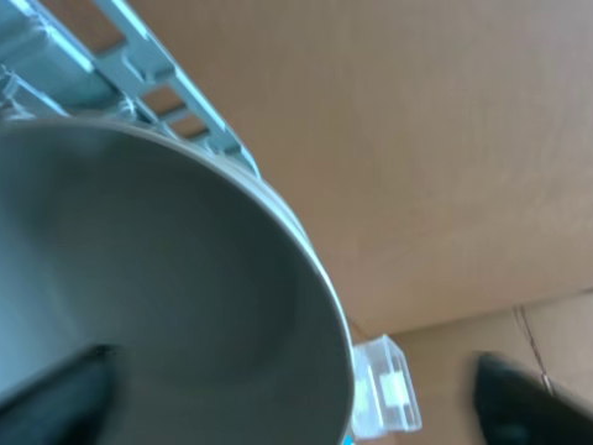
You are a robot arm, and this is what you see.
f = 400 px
Query: For point [20, 402] and point [267, 104], which is farther from the camera?
Result: point [267, 104]
Query: distance camera point [500, 171]
Use centimetres. Leave out the unit.
Result: 55.1
Query: Say how far point [582, 326] is from point [267, 104]. Use centimetres. Leave out the unit.
Result: 121.9
Query: From where this photo was taken, how far away is point [519, 273]? Use centimetres. Leave out the unit.
Result: 93.1
